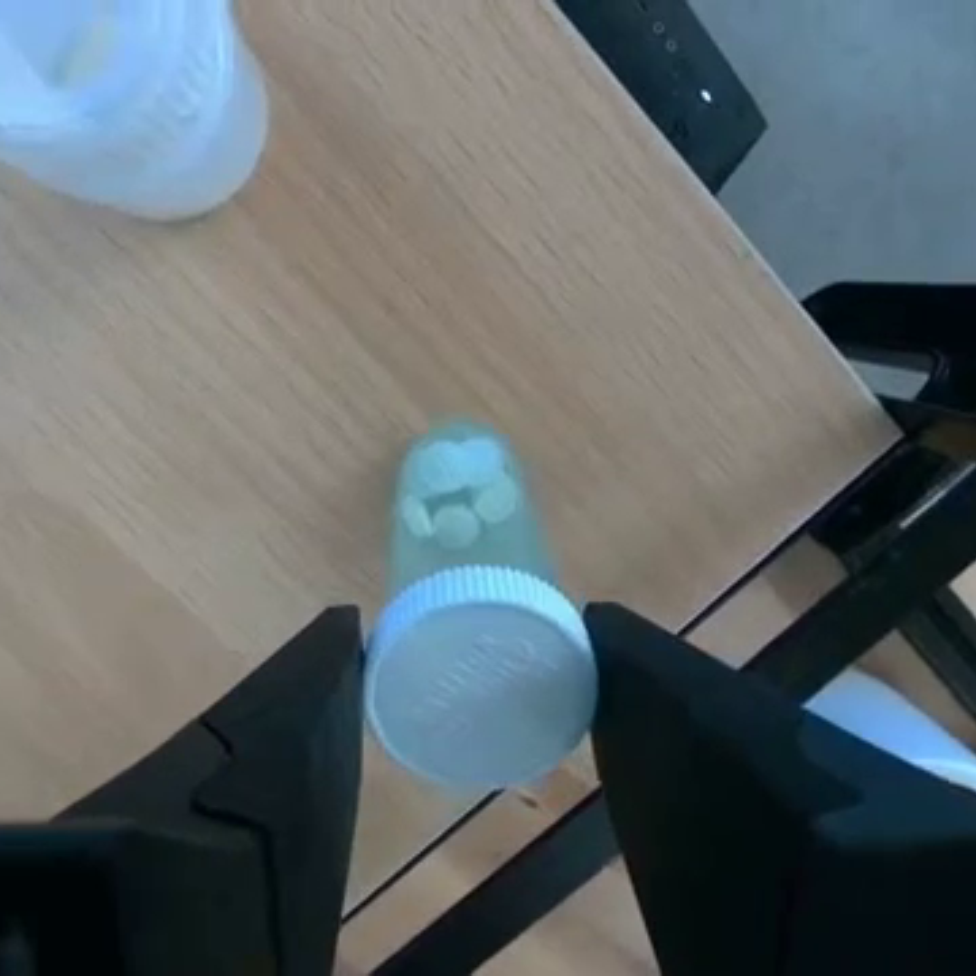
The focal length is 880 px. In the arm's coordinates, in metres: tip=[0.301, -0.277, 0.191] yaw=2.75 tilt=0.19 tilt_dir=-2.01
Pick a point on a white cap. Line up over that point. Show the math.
White cap: at (464, 638)
Going straight down, the gripper lands at: (486, 636)
Offset right in the picture ≈ -0.003 m
Offset up in the picture ≈ 0.005 m
Picture right, in the arm's axes = (cos(yaw), sin(yaw)) = (cos(2.75), sin(2.75)) = (-0.924, 0.382)
Picture up, in the arm's axes = (-sin(yaw), cos(yaw)) = (-0.382, -0.924)
Move = offset right × picture right + offset up × picture up = -0.003 × (-0.924, 0.382) + 0.005 × (-0.382, -0.924) = (0.001, -0.006) m
Goal = tip + move = (0.301, -0.277) + (0.001, -0.006) = (0.302, -0.283) m
Distance to move = √(0.001² + (-0.006)²) = 0.006 m
Already lined up (within 0.02 m)? 0.006 < 0.02, so yes
